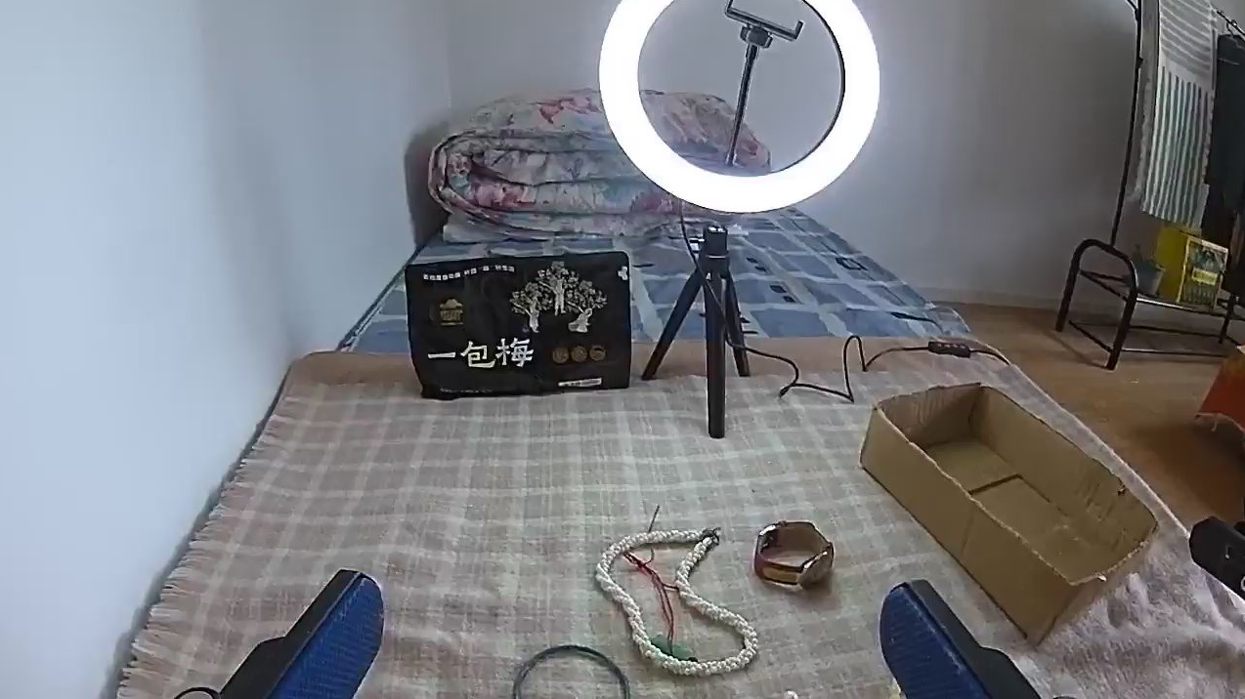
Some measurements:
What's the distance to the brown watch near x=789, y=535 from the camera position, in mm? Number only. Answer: 445
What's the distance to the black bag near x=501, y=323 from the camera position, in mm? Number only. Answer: 615
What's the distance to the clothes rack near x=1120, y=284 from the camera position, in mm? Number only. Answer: 1558
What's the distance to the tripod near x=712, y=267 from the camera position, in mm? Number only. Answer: 580
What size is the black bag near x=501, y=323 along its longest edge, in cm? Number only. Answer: 23.5
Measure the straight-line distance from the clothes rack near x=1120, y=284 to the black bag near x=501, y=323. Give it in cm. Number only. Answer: 212.4
